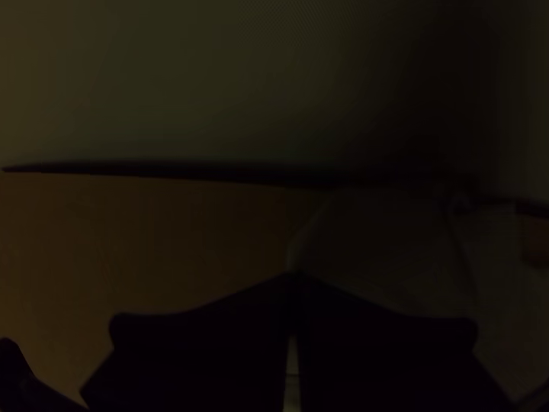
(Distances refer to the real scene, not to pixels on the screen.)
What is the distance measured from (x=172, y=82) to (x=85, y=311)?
0.502 feet

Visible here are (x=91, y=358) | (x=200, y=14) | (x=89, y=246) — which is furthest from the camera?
(x=89, y=246)

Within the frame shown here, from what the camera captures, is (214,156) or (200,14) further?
(214,156)

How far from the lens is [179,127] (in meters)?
0.150

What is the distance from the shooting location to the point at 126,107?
13.4 cm

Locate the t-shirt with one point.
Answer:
(409, 252)

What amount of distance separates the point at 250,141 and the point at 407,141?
9.3 cm

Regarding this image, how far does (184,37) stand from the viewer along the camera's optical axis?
0.312 ft

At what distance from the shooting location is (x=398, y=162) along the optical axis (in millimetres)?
143

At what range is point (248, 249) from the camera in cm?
15.4

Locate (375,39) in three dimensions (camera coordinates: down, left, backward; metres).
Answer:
(-0.074, -0.043, -0.093)

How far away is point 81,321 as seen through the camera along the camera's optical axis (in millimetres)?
128

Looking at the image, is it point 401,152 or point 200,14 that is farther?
point 401,152

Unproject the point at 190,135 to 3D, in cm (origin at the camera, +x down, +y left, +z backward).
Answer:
(-4.4, 5.4, -15.7)

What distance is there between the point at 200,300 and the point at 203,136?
99 millimetres

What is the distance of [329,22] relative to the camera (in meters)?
0.088

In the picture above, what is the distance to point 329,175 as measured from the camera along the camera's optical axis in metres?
0.183

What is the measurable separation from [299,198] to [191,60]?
0.104 m
